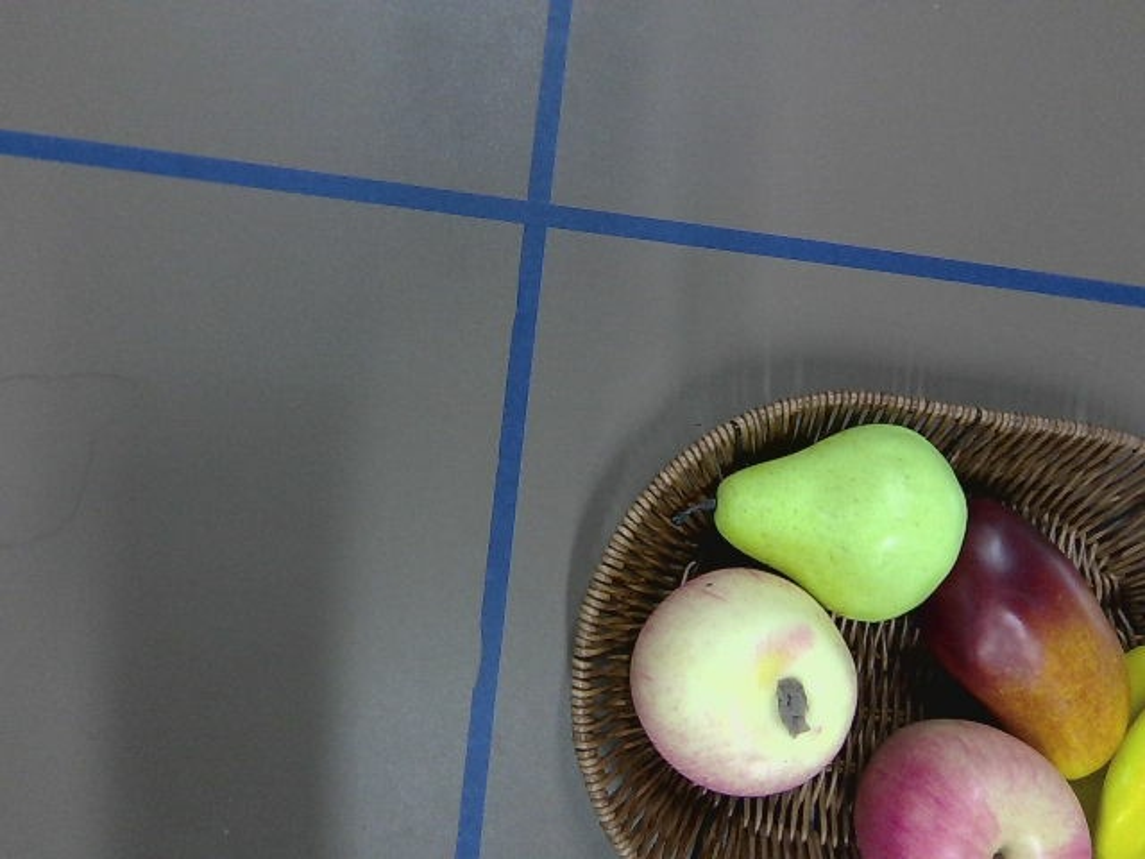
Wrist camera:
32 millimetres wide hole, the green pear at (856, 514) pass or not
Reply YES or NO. NO
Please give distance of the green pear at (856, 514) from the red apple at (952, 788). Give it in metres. 0.103 metres
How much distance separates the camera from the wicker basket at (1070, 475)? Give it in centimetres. 34.7 centimetres
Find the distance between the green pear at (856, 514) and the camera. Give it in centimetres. 30.2 centimetres
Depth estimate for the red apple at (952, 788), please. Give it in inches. 11.6 inches
